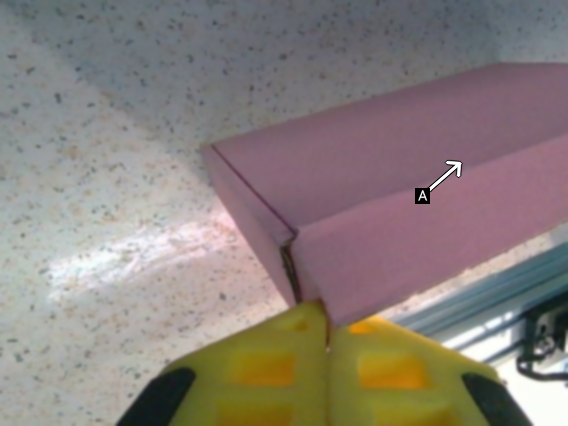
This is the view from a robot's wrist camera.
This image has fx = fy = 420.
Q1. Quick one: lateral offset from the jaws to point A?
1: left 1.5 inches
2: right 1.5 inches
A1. 2

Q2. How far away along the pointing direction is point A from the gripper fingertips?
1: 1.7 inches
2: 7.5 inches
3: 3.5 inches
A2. 1

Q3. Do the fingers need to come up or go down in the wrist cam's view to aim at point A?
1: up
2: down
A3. 1

